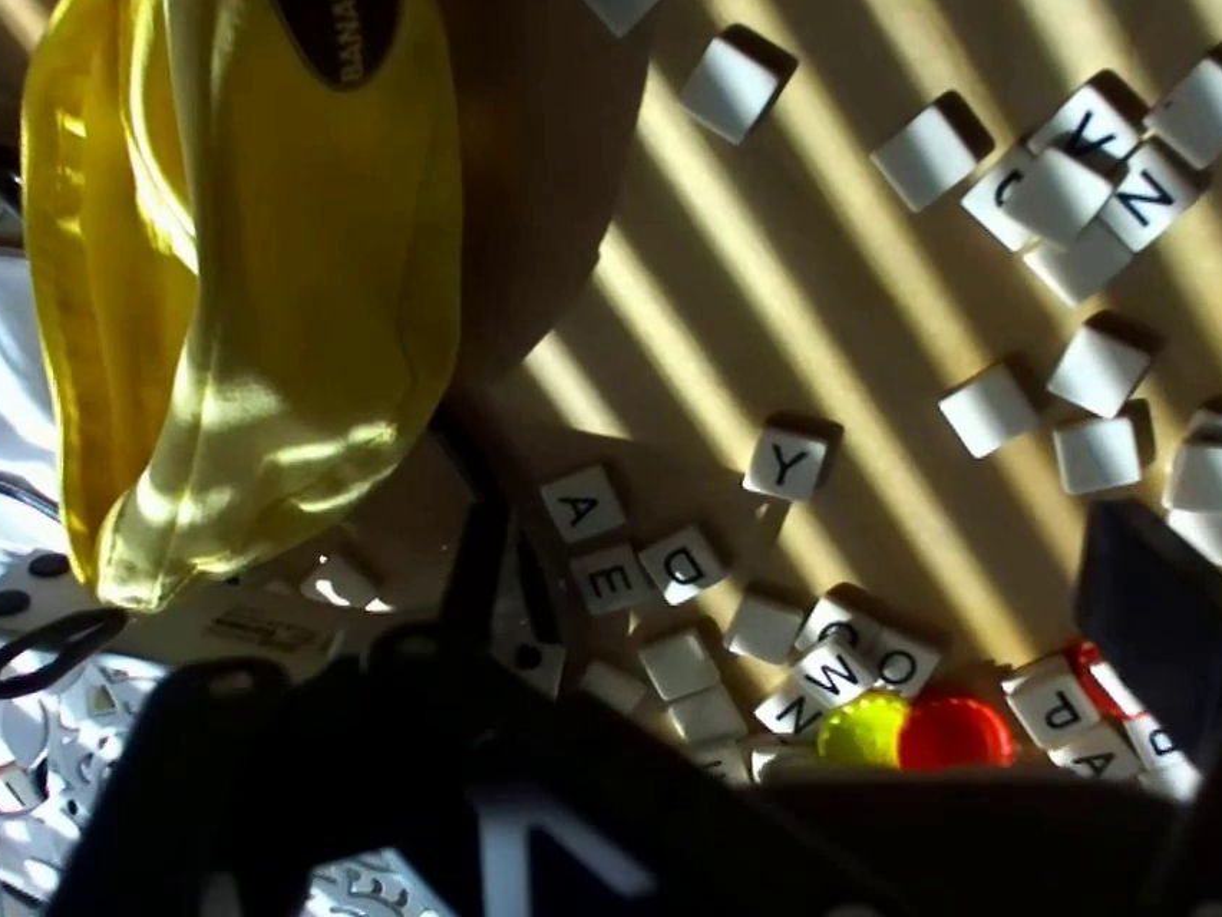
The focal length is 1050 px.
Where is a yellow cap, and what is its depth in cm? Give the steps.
Position in the image: (861, 731)
Edges: (821, 726), (901, 730)
Size in pixels = sqrt((901 - 821)**2 + (730 - 726)**2) = 80 px
Real size ~ 2.2 cm
Distance = focal length * real size / size in pixels = 1050 * 2.2 / 80 = 28.9 cm
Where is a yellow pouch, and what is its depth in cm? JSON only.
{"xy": [314, 241], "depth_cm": 23.7}
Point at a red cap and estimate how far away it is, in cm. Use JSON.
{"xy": [957, 734], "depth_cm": 29.6}
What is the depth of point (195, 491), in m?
0.239
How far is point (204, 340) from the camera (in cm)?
22.1
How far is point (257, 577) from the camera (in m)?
0.319
